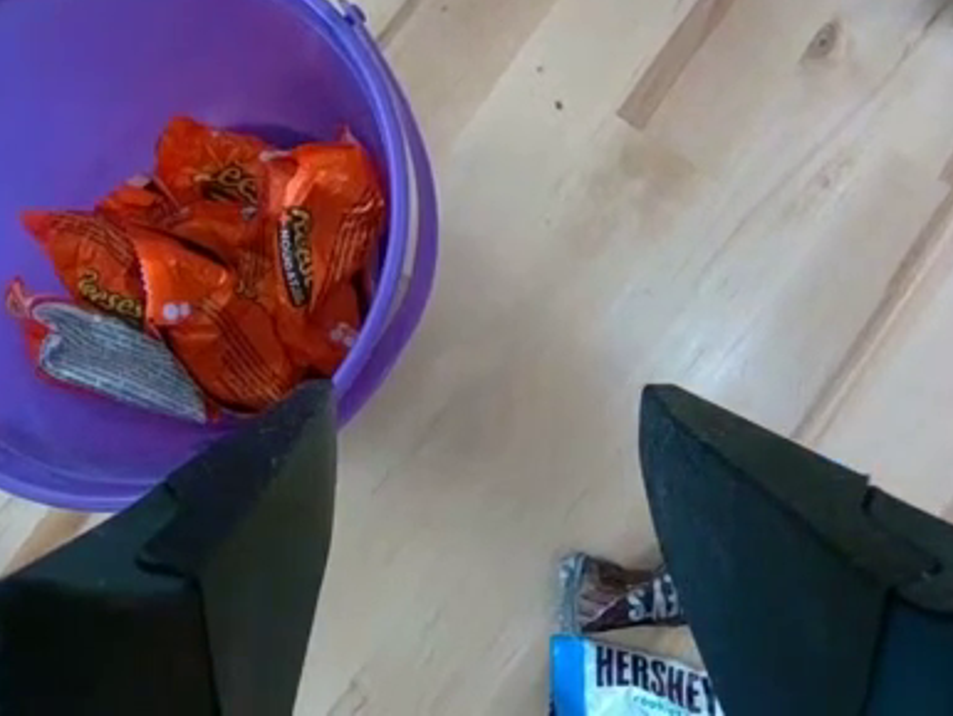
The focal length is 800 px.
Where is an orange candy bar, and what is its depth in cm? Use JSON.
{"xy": [90, 248], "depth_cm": 26.2}
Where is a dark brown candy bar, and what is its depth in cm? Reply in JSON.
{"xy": [617, 595], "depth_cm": 27.3}
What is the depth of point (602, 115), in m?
0.304
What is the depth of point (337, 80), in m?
0.226
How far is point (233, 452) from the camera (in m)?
0.082
